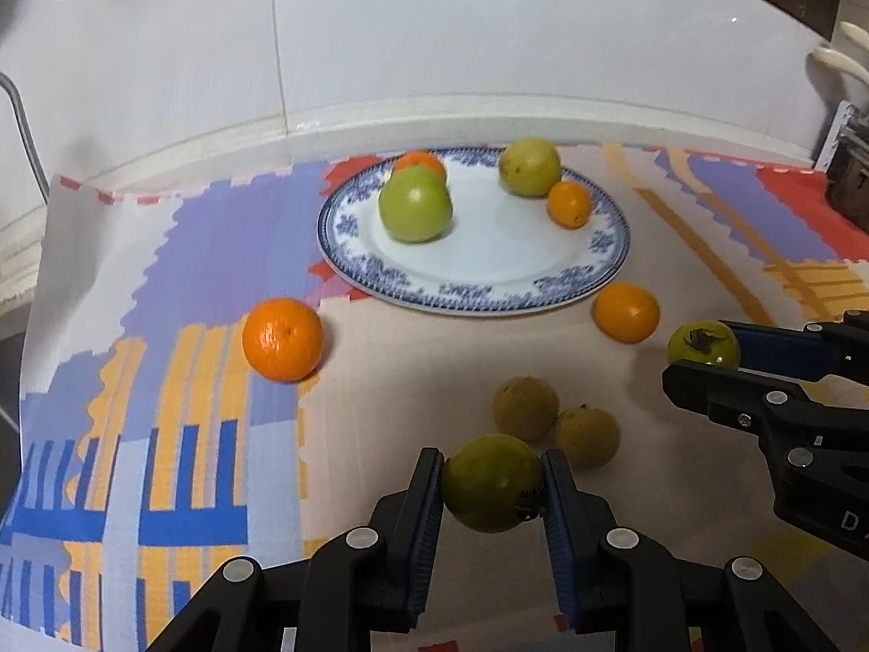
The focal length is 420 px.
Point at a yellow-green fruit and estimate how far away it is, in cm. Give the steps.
Position in the image: (524, 406)
Endpoints: (494, 396), (556, 419)
Size in the image = sqrt((556 - 494)^2 + (419 - 396)^2) = 66 px
True size: about 2.6 cm
Depth = focal length * true size / size in the image = 420 * 2.6 / 66 = 16.5 cm
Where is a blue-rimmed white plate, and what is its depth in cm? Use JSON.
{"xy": [501, 259], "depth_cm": 25.4}
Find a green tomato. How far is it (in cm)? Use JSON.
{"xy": [708, 342], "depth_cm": 13.7}
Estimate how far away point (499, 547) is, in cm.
14.4
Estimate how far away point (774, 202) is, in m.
0.389
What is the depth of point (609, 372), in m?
0.203
